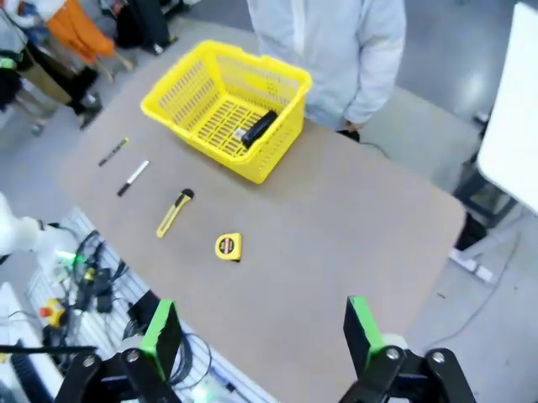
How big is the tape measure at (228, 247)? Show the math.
True size ≈ 5.9 cm
Endpoints: (228, 233), (228, 259)
Size in the image = 259 - 233 = 26 px
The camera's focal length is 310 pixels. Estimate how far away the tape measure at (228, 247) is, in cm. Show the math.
Depth = focal length · true size / size in the image = 310 · 5.9 / 26 = 70.3 cm
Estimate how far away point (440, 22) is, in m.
2.007
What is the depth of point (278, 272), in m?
0.660
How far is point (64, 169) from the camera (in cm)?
93.6
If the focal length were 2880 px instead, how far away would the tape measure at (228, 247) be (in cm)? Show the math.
Depth = focal length · true size / size in the image = 2880 · 5.9 / 26 = 653.5 cm
